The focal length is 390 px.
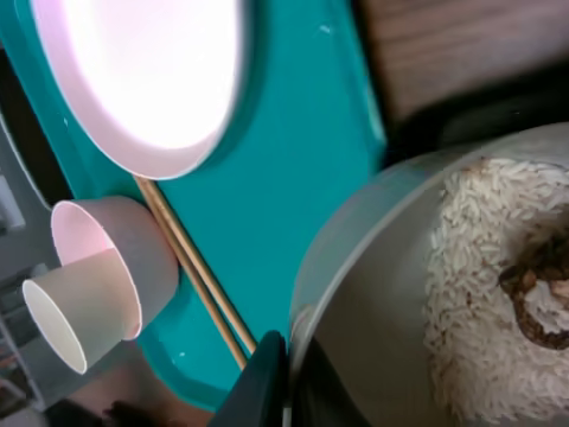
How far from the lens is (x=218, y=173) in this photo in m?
0.251

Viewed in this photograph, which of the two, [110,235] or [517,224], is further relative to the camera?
[110,235]

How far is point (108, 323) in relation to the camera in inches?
10.33

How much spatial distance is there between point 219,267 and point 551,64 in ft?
0.748

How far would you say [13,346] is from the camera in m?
0.335

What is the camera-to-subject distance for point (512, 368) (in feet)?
0.380

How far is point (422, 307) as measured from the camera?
4.91 inches

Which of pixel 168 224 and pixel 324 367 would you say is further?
pixel 168 224

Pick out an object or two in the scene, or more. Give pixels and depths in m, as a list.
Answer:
- brown food scrap (564,279): 0.109 m

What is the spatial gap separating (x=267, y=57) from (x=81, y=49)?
0.525ft

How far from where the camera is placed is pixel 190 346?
35.6 cm

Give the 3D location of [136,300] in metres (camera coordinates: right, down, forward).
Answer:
(-0.105, 0.062, 0.275)

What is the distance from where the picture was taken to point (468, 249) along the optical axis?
4.68 inches

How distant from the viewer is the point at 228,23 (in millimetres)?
196

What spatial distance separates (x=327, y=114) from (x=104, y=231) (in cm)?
17.0

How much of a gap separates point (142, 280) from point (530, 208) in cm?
23.4

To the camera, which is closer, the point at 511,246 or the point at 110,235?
the point at 511,246

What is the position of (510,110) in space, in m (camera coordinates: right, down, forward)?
(0.087, -0.039, 0.146)
